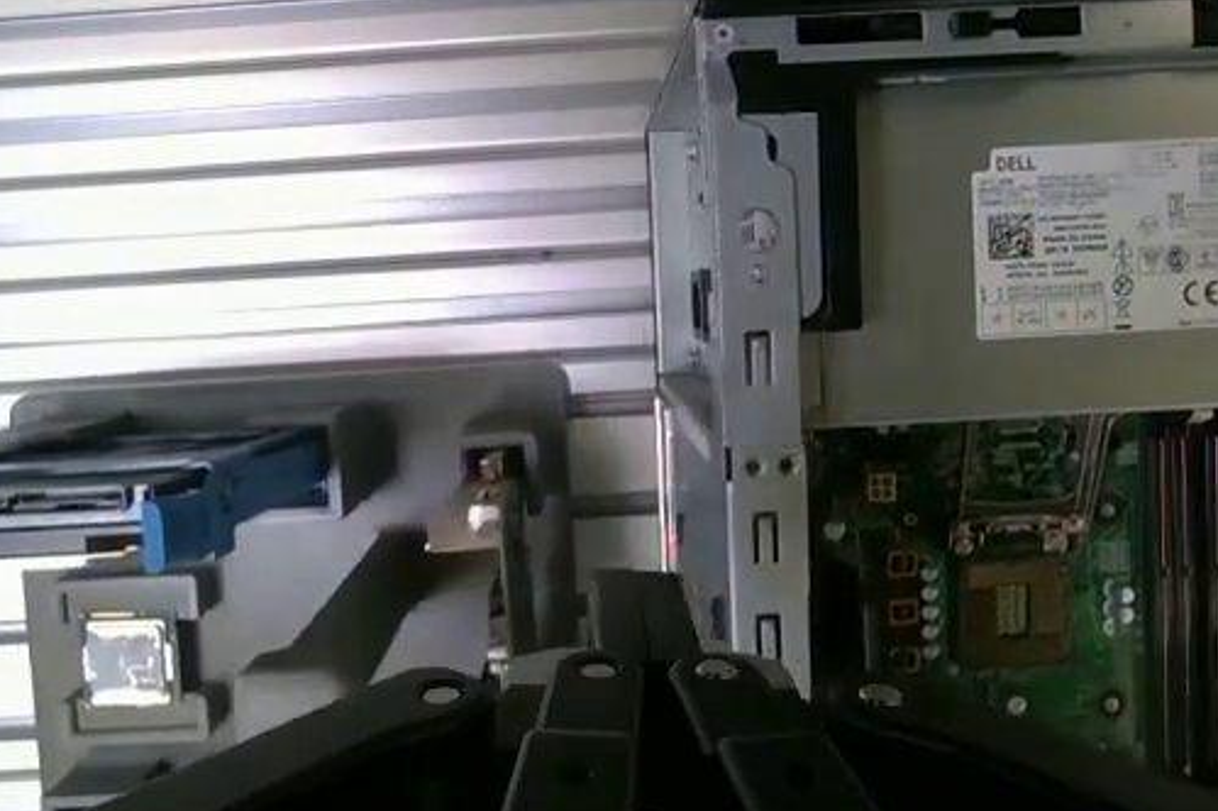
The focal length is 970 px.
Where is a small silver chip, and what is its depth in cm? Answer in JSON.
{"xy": [130, 650], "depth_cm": 36.4}
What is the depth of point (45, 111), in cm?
37.2
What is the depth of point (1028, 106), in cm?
21.4
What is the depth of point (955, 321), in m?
0.22
